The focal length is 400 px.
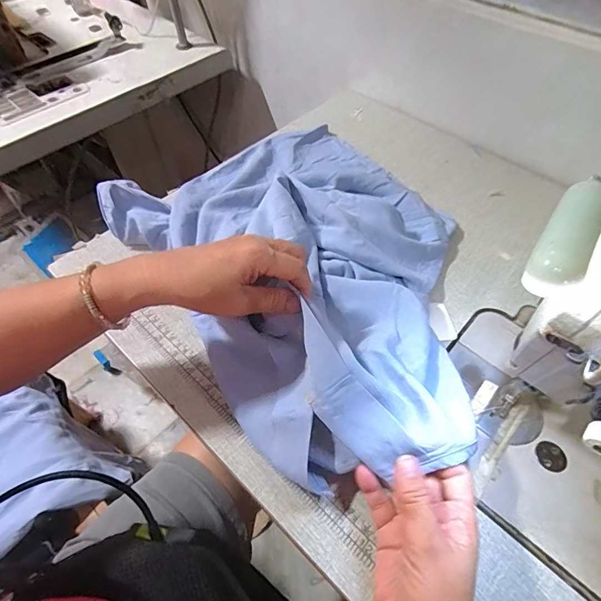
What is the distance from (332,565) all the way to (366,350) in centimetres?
15.8

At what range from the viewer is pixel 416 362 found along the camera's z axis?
1.101ft

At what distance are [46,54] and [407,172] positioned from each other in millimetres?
679

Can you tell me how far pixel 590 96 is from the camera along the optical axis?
1.458 feet

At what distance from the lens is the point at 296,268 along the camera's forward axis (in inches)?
11.97

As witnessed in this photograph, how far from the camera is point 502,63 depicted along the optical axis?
19.21 inches

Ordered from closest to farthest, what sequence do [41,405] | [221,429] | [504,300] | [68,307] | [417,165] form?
[68,307] → [221,429] → [504,300] → [417,165] → [41,405]

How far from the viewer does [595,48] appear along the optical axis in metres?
0.42

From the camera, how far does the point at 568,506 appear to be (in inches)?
12.13

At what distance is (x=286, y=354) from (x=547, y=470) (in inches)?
9.21

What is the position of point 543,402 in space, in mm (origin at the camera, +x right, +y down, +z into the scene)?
(218, 91, 354)

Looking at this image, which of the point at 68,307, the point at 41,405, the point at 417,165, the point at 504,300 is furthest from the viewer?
the point at 41,405

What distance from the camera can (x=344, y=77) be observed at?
656mm

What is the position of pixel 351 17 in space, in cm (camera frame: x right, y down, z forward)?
(7.5, -42.0, 58.6)

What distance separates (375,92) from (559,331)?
1.761 feet

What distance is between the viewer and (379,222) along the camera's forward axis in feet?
1.37

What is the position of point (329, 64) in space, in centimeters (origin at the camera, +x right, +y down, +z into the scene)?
(4.9, -39.6, 66.2)

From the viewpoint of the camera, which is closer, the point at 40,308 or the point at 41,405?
the point at 40,308

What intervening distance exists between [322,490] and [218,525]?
9.81 inches

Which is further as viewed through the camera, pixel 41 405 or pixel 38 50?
pixel 38 50

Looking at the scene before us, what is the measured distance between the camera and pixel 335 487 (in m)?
0.31

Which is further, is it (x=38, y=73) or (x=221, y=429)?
(x=38, y=73)

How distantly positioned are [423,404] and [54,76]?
0.77 meters
